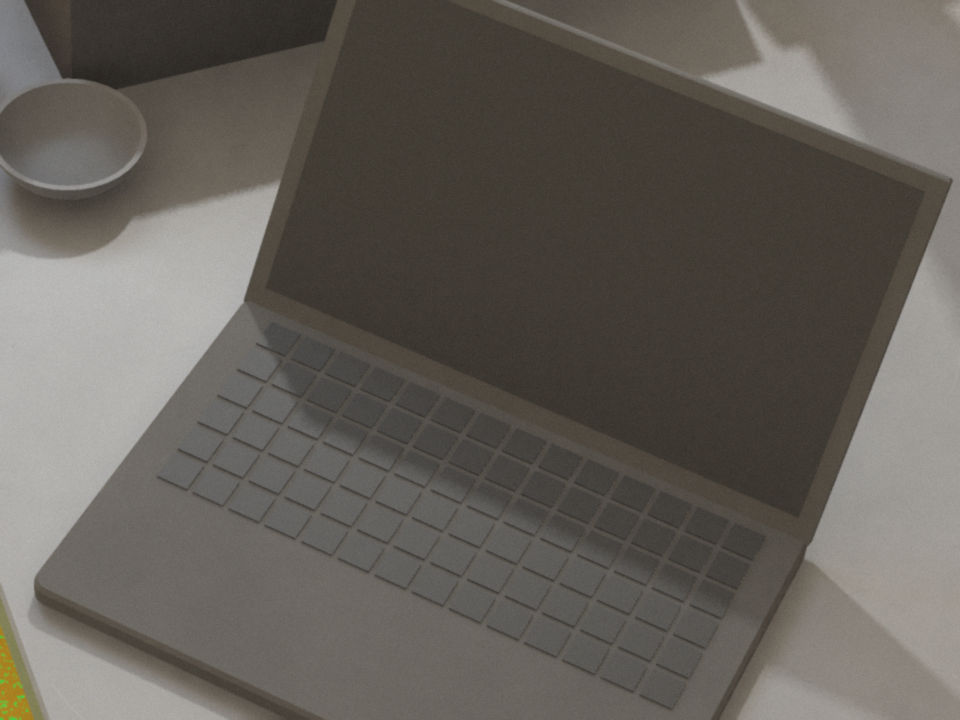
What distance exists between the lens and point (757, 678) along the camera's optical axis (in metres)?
1.324

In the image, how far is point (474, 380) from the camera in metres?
1.400

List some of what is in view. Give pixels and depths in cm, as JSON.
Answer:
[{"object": "laptop", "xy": [510, 387], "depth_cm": 139.4}]

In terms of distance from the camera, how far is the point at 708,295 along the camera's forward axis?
1352 mm

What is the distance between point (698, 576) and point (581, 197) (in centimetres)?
18.5

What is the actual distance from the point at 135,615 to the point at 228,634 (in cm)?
4.3

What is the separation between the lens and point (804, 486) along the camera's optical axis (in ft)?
4.450

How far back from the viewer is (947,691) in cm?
132.8

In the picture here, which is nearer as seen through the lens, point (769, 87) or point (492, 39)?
point (492, 39)

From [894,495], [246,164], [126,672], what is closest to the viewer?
[126,672]

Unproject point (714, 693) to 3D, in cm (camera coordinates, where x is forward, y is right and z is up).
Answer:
(130.1, 10.5, -14.9)

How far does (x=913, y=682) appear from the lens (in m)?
1.330

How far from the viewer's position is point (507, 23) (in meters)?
1.357

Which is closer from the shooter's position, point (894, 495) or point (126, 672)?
point (126, 672)

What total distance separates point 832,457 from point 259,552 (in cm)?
26.8

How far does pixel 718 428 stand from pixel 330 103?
242 mm

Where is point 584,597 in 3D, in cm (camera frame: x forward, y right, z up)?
(133.0, 4.8, -10.8)

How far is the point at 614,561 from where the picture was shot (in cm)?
134.5
